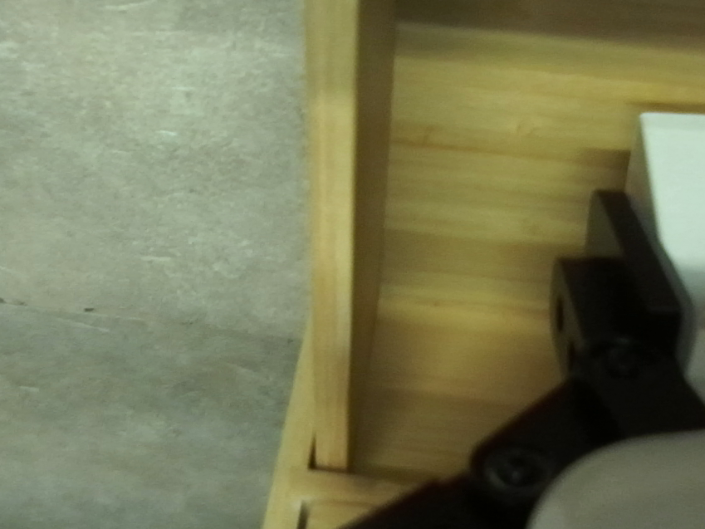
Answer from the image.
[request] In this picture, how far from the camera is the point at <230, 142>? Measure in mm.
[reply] 222
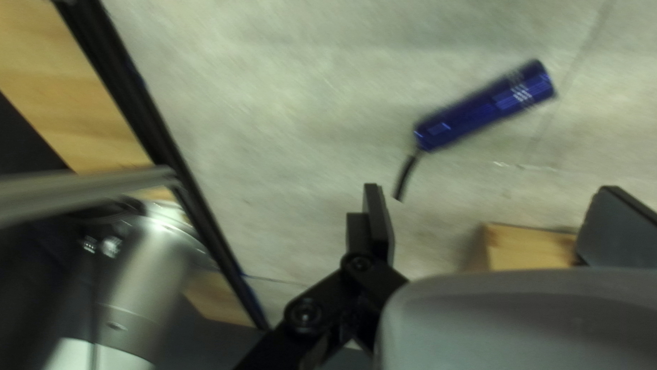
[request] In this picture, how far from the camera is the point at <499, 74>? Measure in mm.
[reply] 236
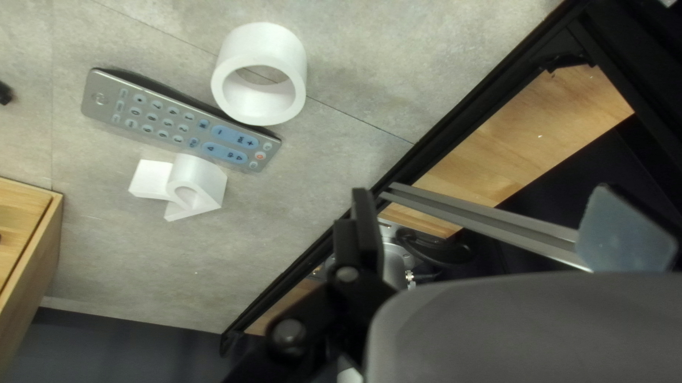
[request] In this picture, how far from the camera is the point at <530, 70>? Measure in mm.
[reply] 287
